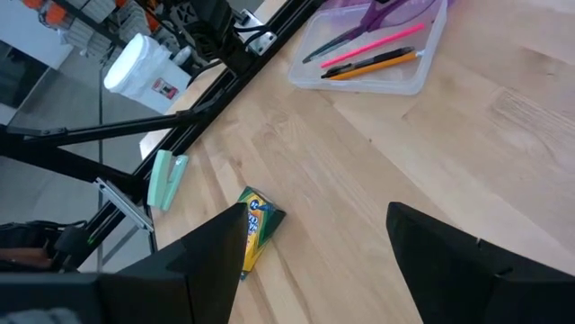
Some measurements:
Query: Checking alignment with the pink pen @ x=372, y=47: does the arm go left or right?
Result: right
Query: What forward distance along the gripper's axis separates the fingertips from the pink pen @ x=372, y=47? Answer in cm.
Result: roughly 37.1 cm
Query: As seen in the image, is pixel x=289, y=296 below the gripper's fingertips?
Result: yes
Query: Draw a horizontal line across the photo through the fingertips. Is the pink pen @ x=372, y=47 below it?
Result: no
